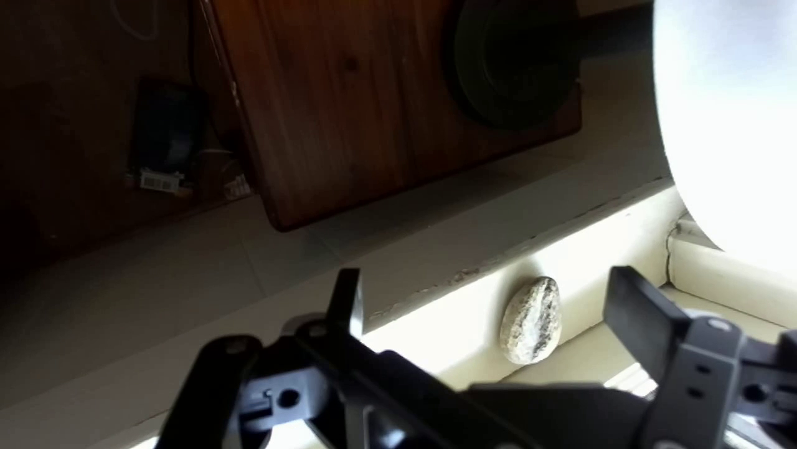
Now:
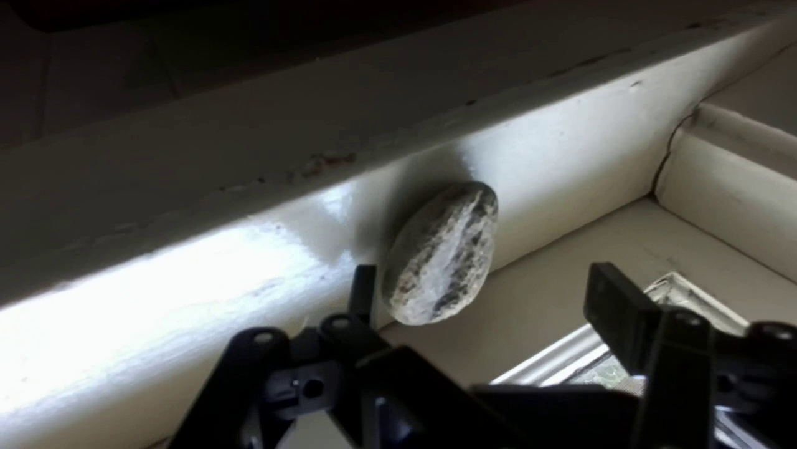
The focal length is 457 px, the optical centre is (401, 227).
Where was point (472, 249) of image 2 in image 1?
[548, 311]
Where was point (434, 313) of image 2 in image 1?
[534, 354]
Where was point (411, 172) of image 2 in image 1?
[508, 275]
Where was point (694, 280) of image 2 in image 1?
hidden
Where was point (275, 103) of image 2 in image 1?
[414, 254]
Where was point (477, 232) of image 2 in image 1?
[549, 302]
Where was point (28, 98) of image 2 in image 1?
[248, 274]
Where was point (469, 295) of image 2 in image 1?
[552, 341]
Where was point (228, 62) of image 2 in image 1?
[364, 236]
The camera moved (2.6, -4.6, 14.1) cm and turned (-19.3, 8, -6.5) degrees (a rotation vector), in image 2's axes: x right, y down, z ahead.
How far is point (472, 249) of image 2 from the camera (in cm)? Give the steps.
Match in image 1: (548, 311)
Lens distortion: small
Without the rotation = (548, 311) rotated by (19.3, -8, 6.5) degrees = (477, 167)
Shift in y = 167 - 249 = -82 px
Pixels from centre = 167 - 227 = -60 px
Depth = (focal length × move down - pixels from centre × move ahead) / shift = (457 × (-4.6) - (-60) × 14.1) / (-82) = (-2102.2 - (-846)) / (-82) = -1256.2 / (-82) = 15.3 cm
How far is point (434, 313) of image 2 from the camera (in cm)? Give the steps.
Match in image 1: (534, 354)
Lens distortion: small
Without the rotation = (534, 354) rotated by (19.3, -8, 6.5) degrees = (457, 205)
Shift in y = 205 - 313 = -108 px
Pixels from centre = 205 - 227 = -22 px
Depth = (focal length × move down - pixels from centre × move ahead) / shift = (457 × (-4.6) - (-22) × 14.1) / (-108) = (-2102.2 - (-310.2)) / (-108) = -1792 / (-108) = 16.6 cm
